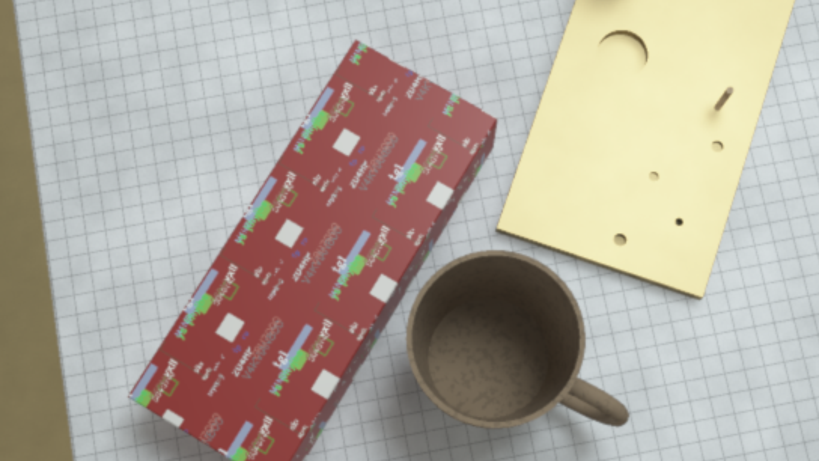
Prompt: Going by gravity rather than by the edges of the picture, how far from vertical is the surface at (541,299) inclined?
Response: 6°

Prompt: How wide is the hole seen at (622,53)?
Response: 31 millimetres

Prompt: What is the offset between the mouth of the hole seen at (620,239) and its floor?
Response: 6 millimetres

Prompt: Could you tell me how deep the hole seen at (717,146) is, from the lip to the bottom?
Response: 4 millimetres

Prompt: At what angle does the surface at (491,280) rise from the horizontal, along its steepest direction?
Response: 84°

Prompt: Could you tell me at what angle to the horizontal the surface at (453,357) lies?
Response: 0°

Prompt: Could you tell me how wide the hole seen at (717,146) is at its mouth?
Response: 7 millimetres

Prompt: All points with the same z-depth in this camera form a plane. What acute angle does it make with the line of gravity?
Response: 76°

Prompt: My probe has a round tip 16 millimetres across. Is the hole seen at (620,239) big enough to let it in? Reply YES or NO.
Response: NO

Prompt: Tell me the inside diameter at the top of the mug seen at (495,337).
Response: 83 millimetres

